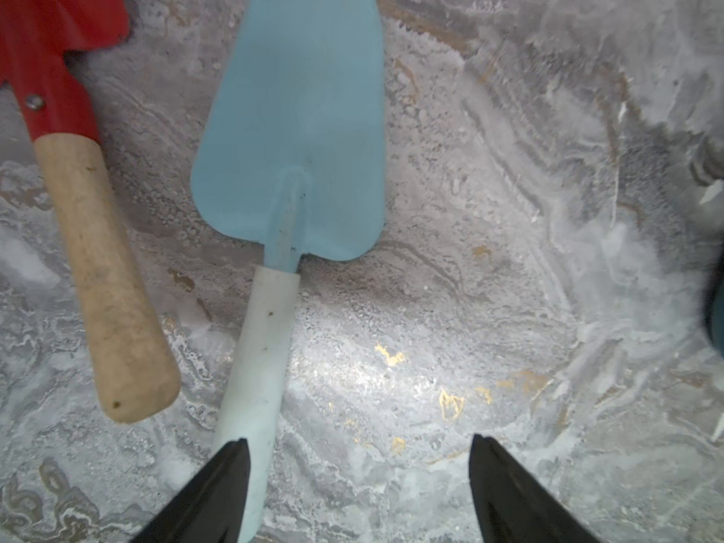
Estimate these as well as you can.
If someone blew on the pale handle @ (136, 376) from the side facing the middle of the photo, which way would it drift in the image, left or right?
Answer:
left
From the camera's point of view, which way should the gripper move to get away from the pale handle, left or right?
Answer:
right
